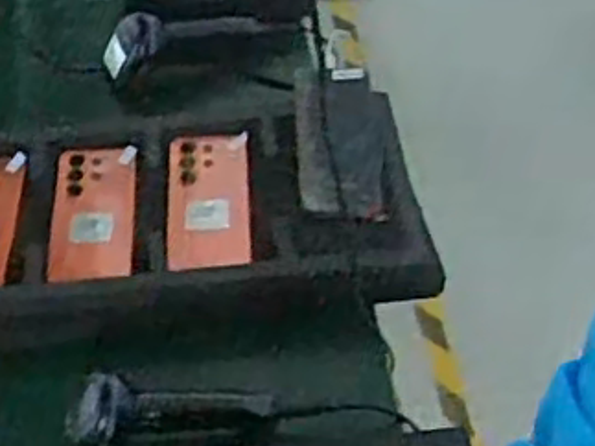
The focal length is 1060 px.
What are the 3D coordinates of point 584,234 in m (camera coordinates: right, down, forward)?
(0.477, 0.019, 1.808)

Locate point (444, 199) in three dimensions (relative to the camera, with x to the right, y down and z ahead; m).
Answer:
(0.270, -0.043, 1.975)

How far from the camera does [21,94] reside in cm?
109.8

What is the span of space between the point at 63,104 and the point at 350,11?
1088 mm

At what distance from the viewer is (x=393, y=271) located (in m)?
0.96

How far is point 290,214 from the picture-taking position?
3.200 feet

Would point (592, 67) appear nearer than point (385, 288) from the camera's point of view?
No

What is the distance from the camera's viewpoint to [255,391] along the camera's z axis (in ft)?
2.94

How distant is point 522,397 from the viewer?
5.523ft

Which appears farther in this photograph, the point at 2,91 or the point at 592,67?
the point at 592,67

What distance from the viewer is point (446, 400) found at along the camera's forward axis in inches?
66.40

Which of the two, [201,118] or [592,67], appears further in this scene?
[592,67]

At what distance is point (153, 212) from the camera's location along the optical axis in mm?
1014

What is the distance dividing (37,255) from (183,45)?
314mm

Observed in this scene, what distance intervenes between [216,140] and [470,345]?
0.81 meters

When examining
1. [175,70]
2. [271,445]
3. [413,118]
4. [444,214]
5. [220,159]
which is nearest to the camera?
[271,445]

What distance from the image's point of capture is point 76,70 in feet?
3.72

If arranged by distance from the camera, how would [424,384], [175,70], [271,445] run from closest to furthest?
[271,445] → [175,70] → [424,384]

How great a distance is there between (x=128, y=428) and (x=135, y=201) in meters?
0.25

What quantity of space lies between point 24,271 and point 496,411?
0.94 m

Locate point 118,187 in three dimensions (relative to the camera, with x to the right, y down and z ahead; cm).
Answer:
(-17.6, -3.5, 103.1)

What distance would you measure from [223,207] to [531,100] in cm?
123.0

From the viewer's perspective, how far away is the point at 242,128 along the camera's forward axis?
105.0 centimetres
